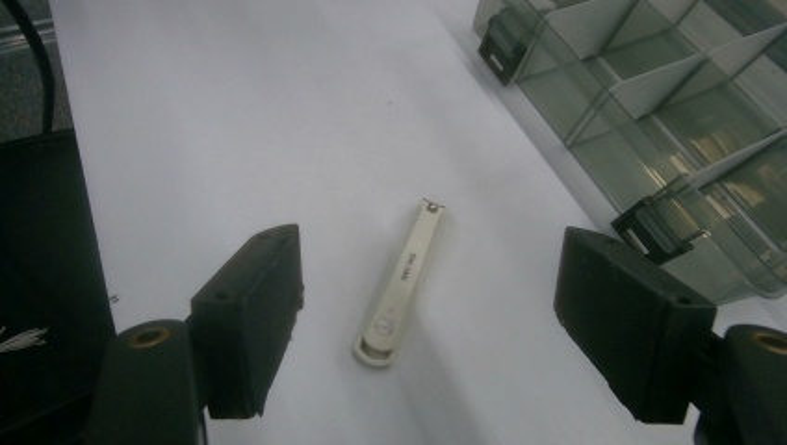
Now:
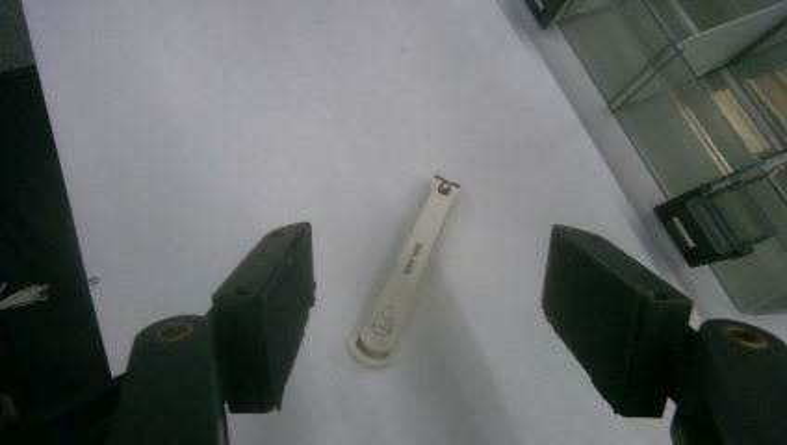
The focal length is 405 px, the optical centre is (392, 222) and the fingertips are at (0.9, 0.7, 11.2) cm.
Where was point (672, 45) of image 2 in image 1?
[605, 90]
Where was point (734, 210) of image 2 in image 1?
[672, 214]
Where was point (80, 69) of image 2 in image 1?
[111, 119]
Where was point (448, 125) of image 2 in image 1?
[431, 160]
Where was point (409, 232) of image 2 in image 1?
[403, 245]
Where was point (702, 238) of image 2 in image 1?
[652, 242]
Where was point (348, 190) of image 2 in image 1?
[346, 214]
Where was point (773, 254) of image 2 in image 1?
[707, 247]
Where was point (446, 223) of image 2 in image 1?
[435, 237]
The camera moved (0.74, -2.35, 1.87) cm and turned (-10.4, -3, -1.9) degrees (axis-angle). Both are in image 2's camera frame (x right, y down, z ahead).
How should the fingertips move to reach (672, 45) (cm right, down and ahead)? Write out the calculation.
Match in image 1: (605, 90)
Lens distortion: small
Without the rotation = (605, 90) rotated by (10.4, 3, 1.9) degrees = (658, 5)
Parallax in y = 5 - 45 = -40 px
Pixels from centre = 5 - 222 = -217 px
Depth = (focal length * move down - pixels from centre * move ahead) / parallax = (405 * (-2.35) - (-217) * 1.87) / (-40) = (-951.75 - (-405.79)) / (-40) = -545.96 / (-40) = 13.6 cm
Right of the camera ≈ 9.5 cm
Down from the camera ≈ -6.1 cm
Offset = (right, down, depth) - fingertips = (9.5, -6.1, 13.6) - (0.9, 0.7, 11.2) = (8.6, -6.8, 2.4) cm
Between the fingers? no
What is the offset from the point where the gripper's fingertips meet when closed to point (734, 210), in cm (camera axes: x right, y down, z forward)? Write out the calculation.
Match in image 1: (672, 214)
Lens distortion: small
Without the rotation = (672, 214) rotated by (10.4, 3, 1.9) degrees = (712, 148)
Parallax in y = 148 - 210 = -62 px
Pixels from centre = 148 - 222 = -74 px
Depth = (focal length * move down - pixels from centre * move ahead) / parallax = (405 * (-2.35) - (-74) * 1.87) / (-62) = (-951.75 - (-138.38)) / (-62) = -813.37 / (-62) = 13.1 cm
Right of the camera = (x - centre x) * depth / focal length = (734 - 392) * 13.1 / 405 = 11.1 cm
Down from the camera = (y - centre y) * depth / focal length = (210 - 222) * 13.1 / 405 = -0.4 cm
Offset = (right, down, depth) - fingertips = (11.1, -0.4, 13.1) - (0.9, 0.7, 11.2) = (10.2, -1.1, 1.9) cm
Between the fingers? no
